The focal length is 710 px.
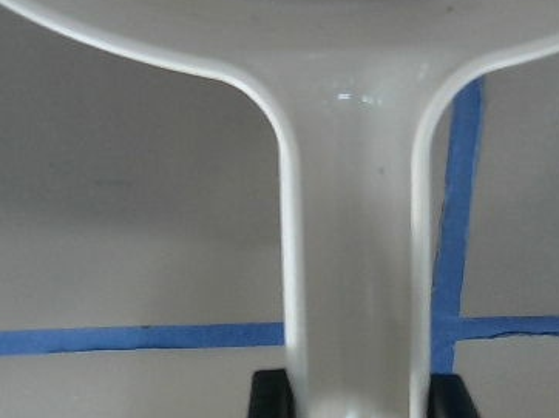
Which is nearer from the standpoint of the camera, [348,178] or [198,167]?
[348,178]

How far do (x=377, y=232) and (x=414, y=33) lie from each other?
0.146ft

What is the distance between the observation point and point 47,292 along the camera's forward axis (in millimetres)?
237

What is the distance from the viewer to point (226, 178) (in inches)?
9.00

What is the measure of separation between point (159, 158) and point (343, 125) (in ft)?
0.30

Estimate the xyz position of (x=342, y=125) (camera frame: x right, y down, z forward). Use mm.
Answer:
(13, -17, 149)

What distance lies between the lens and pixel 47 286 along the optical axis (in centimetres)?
23.7

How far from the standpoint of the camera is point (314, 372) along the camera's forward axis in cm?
14.9

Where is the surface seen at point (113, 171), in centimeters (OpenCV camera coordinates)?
(-5.2, -1.1, 22.6)

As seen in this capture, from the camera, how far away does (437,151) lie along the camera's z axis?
0.23 m

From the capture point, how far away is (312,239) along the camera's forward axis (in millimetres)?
149

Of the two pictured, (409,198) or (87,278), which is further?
(87,278)

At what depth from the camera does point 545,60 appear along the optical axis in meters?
0.22

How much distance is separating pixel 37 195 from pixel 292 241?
11.1 cm

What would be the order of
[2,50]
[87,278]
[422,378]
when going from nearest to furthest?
[422,378], [2,50], [87,278]

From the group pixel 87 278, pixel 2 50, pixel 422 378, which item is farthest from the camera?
pixel 87 278

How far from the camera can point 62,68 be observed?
0.22m

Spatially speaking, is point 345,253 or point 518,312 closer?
point 345,253

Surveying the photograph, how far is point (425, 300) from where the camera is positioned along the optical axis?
14.6cm

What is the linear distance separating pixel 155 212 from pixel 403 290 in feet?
0.35

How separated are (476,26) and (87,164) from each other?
0.413 feet

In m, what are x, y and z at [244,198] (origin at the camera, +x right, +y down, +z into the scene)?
(-0.011, -0.003, 0.231)

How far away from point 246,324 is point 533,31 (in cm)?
14.0
